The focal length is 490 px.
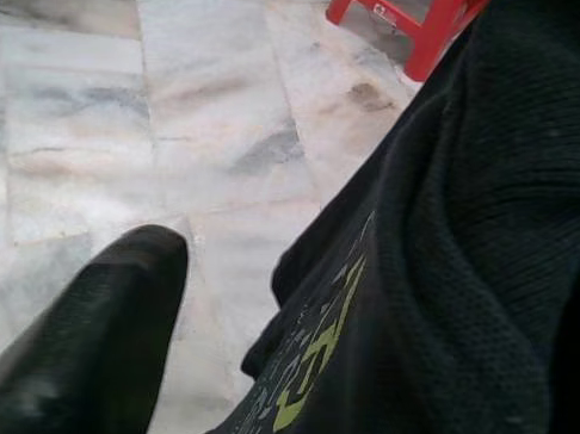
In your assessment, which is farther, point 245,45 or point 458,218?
point 245,45

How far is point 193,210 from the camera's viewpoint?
0.940m

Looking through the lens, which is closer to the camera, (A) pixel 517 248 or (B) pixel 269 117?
(A) pixel 517 248

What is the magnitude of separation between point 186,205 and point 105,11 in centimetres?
54.0

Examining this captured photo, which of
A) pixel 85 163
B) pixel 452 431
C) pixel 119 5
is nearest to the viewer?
pixel 452 431

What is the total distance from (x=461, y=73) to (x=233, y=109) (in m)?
1.029

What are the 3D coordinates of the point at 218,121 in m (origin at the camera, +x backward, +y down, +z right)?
(-1.043, -0.205, -0.151)

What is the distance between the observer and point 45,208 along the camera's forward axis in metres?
0.892

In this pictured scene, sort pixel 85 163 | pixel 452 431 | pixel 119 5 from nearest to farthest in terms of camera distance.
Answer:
pixel 452 431 → pixel 85 163 → pixel 119 5

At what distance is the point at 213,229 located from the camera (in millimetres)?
930

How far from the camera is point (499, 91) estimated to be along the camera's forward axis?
2.43 inches

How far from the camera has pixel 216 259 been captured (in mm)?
903

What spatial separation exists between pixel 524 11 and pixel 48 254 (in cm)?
91.5

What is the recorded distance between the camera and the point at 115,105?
3.334ft

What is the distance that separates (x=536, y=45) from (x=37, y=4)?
1283 millimetres

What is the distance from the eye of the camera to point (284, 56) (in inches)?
45.72

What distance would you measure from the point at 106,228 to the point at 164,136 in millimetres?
228

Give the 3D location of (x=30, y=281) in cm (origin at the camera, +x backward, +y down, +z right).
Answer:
(-82.9, 11.0, -43.9)

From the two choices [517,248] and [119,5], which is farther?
[119,5]

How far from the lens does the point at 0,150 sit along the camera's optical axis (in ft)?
3.037

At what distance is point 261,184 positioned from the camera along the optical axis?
99.1 centimetres

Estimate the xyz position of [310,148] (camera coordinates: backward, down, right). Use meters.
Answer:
(-1.053, -0.149, 0.047)
